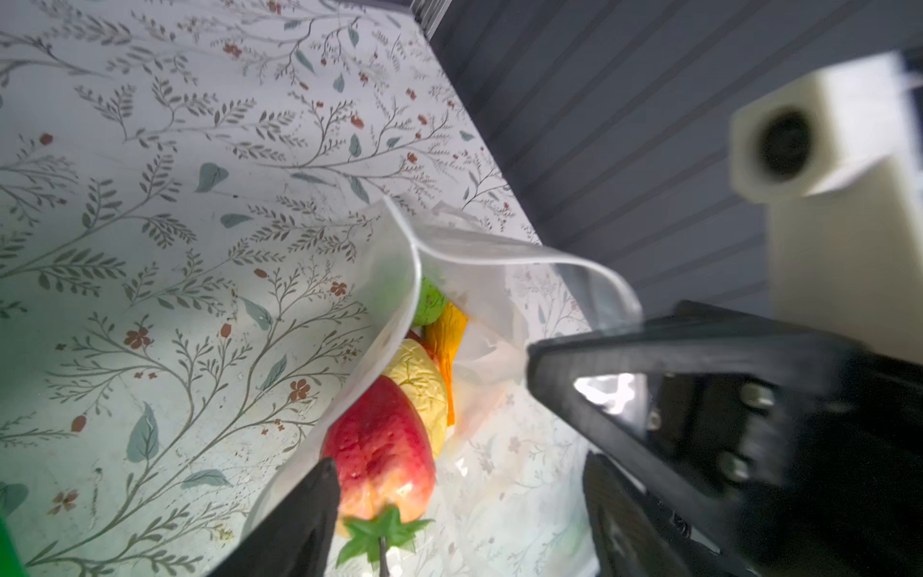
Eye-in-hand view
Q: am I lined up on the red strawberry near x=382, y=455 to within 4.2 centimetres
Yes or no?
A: no
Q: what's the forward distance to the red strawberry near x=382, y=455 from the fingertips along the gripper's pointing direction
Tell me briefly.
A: 4.5 centimetres from the fingertips.
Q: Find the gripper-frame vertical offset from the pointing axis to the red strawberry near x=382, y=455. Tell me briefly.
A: Shift 4.9 centimetres down.
